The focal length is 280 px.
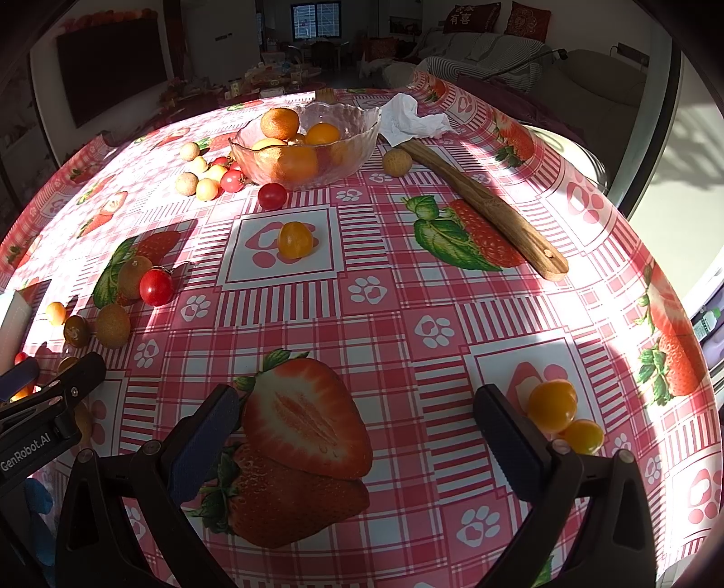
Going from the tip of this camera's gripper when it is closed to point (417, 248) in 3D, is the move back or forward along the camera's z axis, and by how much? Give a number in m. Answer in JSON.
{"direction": "forward", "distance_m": 0.033}

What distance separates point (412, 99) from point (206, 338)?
291 millimetres

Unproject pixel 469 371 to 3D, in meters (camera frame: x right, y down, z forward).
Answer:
(0.052, 0.029, 0.118)

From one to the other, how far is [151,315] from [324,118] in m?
0.230

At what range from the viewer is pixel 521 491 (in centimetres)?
6.0

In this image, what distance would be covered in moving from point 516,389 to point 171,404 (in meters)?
0.164

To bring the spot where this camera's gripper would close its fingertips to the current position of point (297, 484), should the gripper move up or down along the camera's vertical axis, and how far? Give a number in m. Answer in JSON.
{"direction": "down", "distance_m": 0.031}

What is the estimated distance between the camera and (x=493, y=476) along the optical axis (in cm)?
8.9

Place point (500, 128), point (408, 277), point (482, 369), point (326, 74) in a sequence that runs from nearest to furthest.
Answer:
point (482, 369), point (408, 277), point (500, 128), point (326, 74)

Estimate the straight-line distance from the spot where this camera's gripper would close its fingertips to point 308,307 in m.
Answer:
0.045

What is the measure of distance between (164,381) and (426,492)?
0.426 feet

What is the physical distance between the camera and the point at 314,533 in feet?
0.258

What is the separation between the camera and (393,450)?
0.099m

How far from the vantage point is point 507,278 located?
5.88 inches

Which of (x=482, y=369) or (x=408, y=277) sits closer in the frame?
(x=482, y=369)

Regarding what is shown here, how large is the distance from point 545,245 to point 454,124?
0.247 meters

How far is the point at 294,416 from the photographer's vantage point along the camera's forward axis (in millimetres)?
107

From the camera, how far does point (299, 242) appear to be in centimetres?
14.9

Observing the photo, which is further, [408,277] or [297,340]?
[408,277]

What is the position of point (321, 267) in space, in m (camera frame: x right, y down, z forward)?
(-0.019, -0.023, 0.153)

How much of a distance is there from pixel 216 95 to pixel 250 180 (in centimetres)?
366.4

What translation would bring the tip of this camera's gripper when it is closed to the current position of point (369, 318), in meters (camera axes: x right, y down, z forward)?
(0.006, -0.032, 0.005)

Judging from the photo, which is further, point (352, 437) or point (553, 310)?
point (553, 310)

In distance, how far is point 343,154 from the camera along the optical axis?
0.567 feet

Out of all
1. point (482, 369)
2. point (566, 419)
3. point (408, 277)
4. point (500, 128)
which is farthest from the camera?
point (500, 128)

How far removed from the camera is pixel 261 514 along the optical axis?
8.2 cm

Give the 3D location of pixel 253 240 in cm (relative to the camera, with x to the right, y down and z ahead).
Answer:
(-6.6, -4.5, 17.0)
